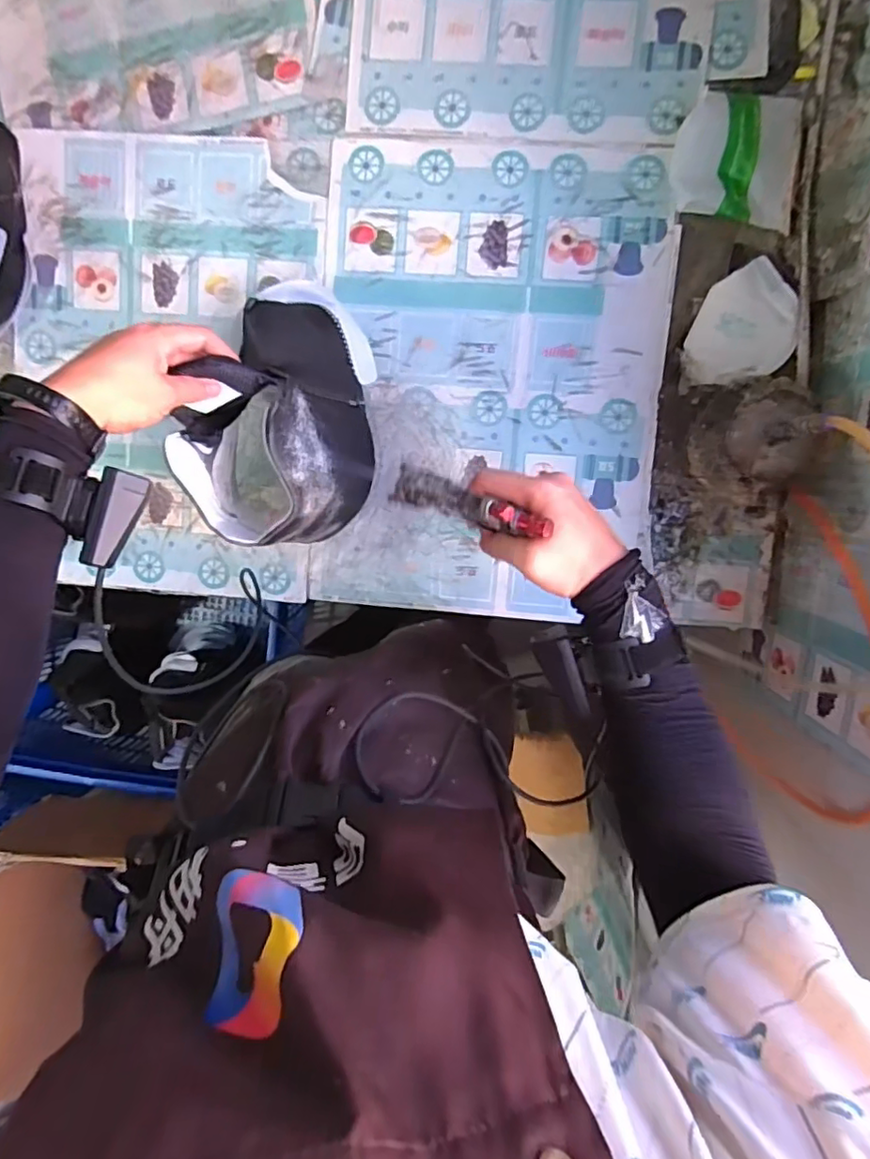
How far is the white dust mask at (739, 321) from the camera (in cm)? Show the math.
Opposite edges: (759, 256), (758, 377)
True size ≈ 13.3 cm
Apparent size = sqrt((759 - 758)^2 + (377 - 256)^2) = 121 px
Focal length ≈ 580 px
Depth = focal length * true size / apparent size = 580 * 13.3 / 121 = 63.8 cm
